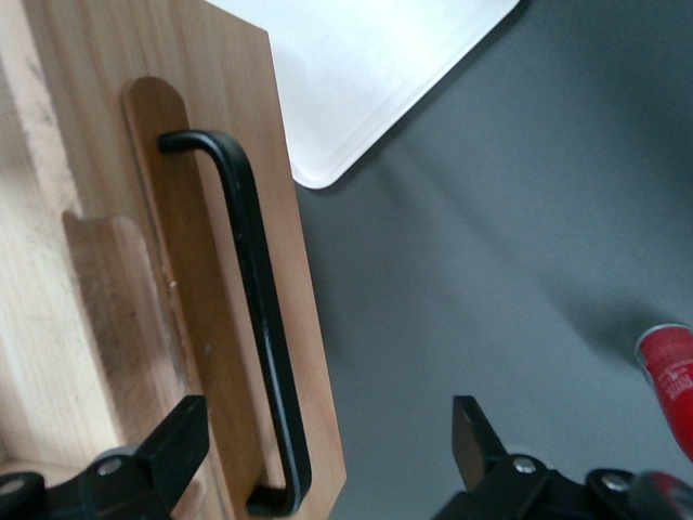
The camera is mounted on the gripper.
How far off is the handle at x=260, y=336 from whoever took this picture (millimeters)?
The handle at x=260, y=336 sits about 157 mm away.
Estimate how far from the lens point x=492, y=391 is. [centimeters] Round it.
Maybe 42 cm.
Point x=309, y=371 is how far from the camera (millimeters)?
257 mm or so.
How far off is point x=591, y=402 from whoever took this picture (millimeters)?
About 386 mm.
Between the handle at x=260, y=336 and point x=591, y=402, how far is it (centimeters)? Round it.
It comes to 36 cm.
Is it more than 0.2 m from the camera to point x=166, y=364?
No
